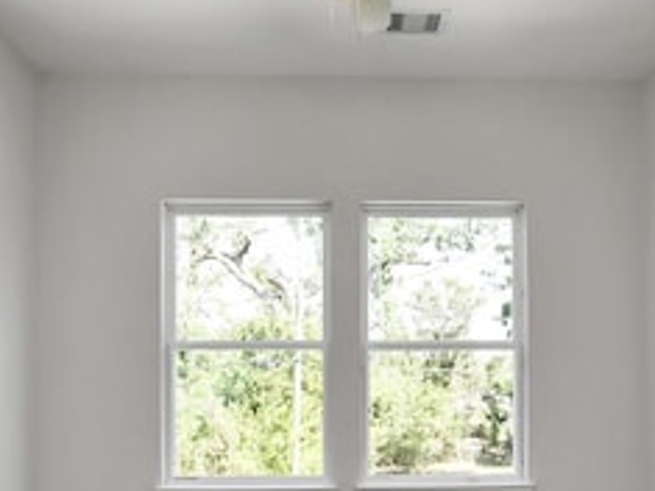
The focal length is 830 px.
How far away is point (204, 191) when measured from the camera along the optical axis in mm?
4361

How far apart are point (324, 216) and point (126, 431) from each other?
4.89 ft

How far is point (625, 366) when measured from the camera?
421cm

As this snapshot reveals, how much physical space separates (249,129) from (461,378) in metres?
1.68

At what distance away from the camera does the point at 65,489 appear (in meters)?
4.09

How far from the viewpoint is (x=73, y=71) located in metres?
4.42

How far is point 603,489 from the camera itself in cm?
408

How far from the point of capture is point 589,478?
13.4 feet

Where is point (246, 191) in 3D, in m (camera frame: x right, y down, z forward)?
(-0.40, -0.25, 4.36)

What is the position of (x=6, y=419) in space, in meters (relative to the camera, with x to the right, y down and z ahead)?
(-1.45, 0.81, 3.75)

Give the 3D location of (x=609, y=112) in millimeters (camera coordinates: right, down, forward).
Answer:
(1484, -664, 4444)

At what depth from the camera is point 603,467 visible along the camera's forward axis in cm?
410

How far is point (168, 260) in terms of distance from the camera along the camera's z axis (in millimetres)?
4371

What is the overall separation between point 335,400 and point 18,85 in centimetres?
213

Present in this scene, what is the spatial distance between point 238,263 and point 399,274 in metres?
0.84

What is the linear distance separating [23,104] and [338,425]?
2177 mm

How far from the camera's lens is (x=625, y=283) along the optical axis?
4.28m

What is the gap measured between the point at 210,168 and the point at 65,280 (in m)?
0.92
